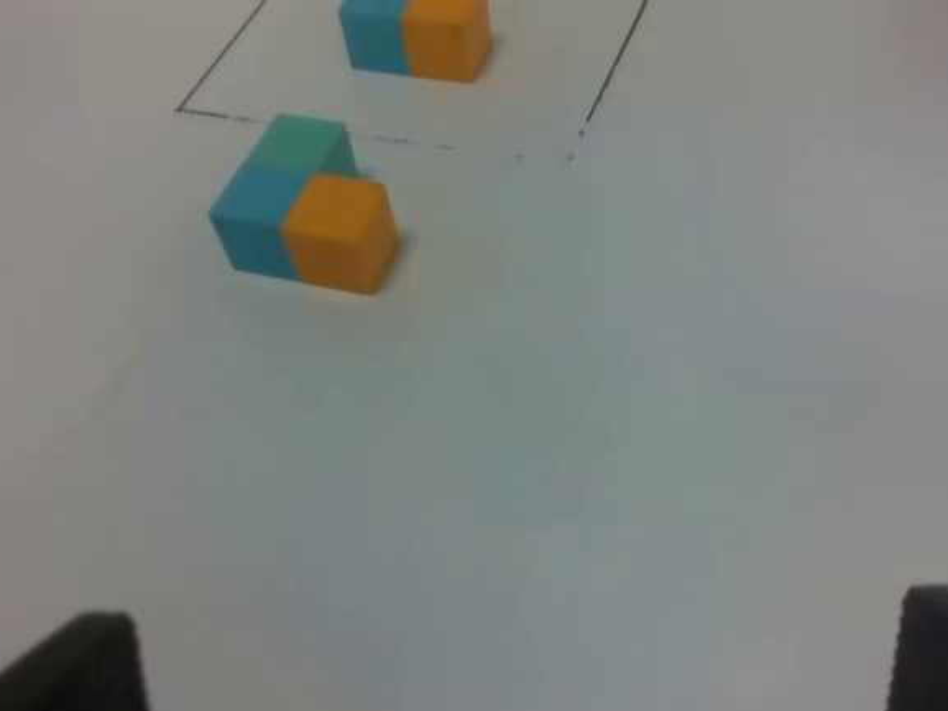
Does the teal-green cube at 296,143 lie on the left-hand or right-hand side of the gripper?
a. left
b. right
a
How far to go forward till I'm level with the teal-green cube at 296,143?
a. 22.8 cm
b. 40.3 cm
b
